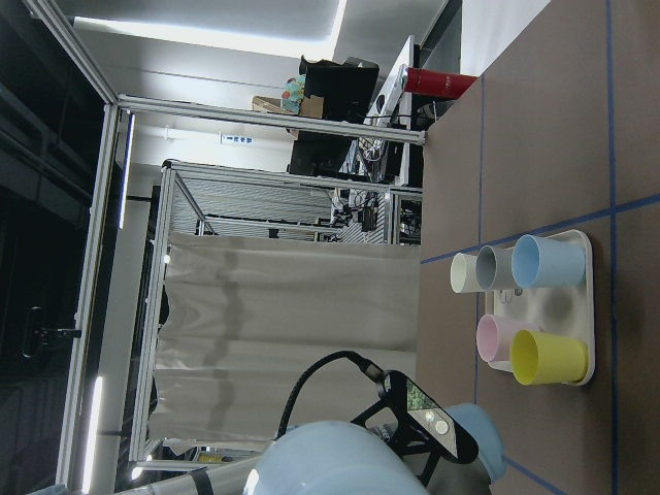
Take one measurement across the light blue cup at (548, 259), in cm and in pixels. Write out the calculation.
True size ≈ 6.4 cm
Opposite edges: (548, 239), (548, 286)
Size in pixels = 286 - 239 = 47 px
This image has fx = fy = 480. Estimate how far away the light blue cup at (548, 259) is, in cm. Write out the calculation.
Distance from the camera = focal length · true size / size in pixels = 480 · 6.4 / 47 = 65.4 cm
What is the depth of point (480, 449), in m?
0.459
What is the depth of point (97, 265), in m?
1.281
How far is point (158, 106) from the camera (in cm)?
136.3
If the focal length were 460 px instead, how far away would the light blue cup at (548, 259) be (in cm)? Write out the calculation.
Distance from the camera = focal length · true size / size in pixels = 460 · 6.4 / 47 = 62.6 cm
